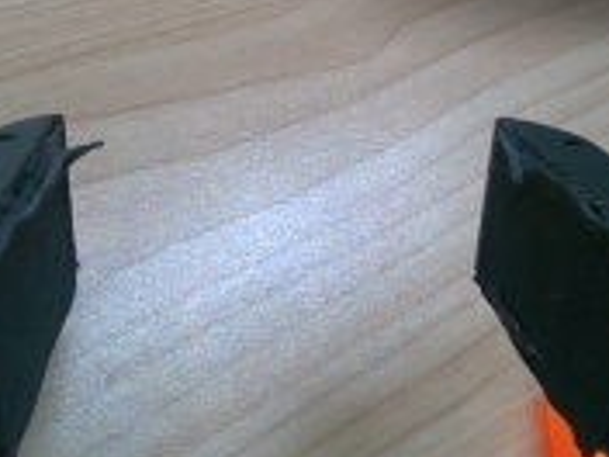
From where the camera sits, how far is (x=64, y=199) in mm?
88

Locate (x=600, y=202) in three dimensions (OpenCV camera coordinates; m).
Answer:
(0.030, -0.003, 0.081)

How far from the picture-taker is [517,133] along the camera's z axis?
9.7 cm

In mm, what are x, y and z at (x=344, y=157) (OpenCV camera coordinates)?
(7, -14, 146)

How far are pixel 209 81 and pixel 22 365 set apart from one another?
0.263 ft

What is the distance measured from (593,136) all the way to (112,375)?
0.387 feet

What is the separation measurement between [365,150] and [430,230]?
0.065 feet

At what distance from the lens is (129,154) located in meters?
0.131

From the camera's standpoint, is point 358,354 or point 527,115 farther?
point 527,115

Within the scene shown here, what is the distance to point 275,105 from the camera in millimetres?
146

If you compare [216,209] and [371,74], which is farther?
[371,74]

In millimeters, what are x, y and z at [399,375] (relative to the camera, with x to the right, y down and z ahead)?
(15, 24, 128)

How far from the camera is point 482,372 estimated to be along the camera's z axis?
0.134 m

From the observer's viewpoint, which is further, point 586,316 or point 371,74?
point 371,74

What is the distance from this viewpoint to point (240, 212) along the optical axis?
0.435 feet

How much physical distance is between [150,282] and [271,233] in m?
0.024

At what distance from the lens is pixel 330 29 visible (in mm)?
161

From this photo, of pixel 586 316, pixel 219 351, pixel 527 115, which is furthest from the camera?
pixel 527 115

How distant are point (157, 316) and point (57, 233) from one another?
35 mm

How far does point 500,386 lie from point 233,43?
0.268 feet

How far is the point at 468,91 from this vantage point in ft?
0.545

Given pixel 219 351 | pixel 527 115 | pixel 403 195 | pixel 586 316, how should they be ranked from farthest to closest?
pixel 527 115 → pixel 403 195 → pixel 219 351 → pixel 586 316

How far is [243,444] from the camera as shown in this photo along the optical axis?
0.114 m
